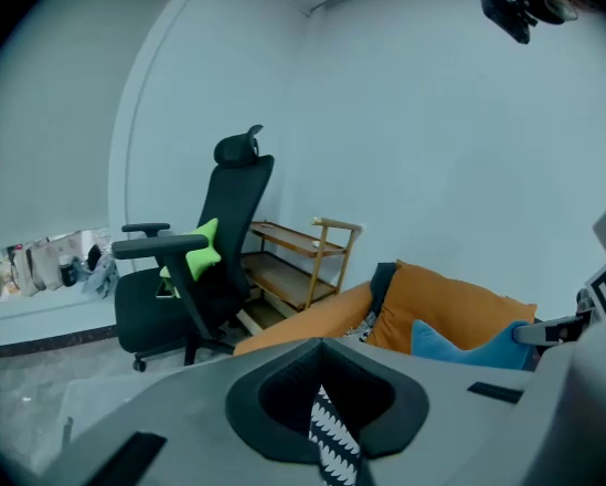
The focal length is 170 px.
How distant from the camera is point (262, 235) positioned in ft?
2.498

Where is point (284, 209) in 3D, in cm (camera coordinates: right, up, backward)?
(-13.3, 23.9, -117.6)

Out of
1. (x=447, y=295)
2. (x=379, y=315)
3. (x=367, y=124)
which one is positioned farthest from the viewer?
(x=367, y=124)

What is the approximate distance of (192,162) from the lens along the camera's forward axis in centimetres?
79.7

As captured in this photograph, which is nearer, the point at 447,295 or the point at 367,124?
the point at 447,295

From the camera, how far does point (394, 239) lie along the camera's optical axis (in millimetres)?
666

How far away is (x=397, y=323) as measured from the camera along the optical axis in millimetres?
444

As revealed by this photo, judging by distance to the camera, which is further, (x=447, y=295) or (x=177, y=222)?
(x=177, y=222)

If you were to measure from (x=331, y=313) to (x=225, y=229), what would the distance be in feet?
1.737

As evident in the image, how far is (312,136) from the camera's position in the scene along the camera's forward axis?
3.159ft

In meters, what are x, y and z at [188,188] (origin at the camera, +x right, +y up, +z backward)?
(-0.626, 0.305, -0.815)

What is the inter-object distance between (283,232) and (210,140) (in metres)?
0.672

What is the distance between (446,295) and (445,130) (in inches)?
25.21

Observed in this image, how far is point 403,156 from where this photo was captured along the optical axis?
612mm

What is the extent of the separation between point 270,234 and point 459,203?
0.794 meters

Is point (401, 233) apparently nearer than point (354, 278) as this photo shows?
Yes

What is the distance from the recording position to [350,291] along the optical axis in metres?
0.611

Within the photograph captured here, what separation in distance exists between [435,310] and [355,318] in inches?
10.34

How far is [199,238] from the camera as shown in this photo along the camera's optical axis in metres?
0.406

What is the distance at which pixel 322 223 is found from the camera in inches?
20.61

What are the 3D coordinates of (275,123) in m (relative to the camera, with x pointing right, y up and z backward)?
(-0.198, 0.814, -1.018)

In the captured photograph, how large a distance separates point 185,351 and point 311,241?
2.679 ft

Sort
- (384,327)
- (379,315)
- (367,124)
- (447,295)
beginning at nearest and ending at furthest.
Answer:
(447,295) < (384,327) < (379,315) < (367,124)
